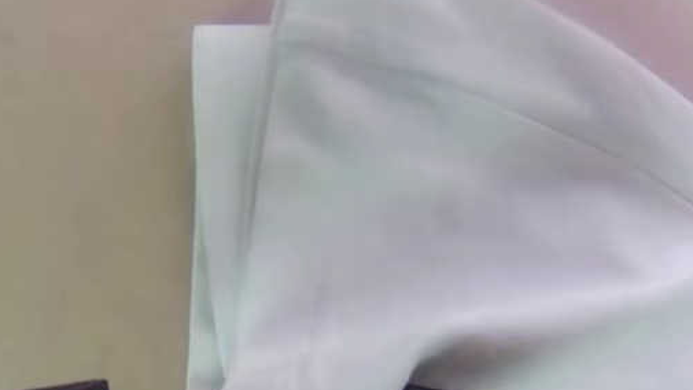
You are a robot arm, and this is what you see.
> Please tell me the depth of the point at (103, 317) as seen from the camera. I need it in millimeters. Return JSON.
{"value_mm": 122}
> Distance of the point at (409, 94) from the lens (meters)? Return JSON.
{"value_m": 0.130}
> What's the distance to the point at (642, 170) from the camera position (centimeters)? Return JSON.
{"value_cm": 16.0}
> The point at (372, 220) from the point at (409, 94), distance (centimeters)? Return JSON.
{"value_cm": 3.7}
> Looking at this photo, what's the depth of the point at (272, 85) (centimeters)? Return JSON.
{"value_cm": 12.2}
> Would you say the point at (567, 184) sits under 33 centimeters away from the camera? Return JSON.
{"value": true}
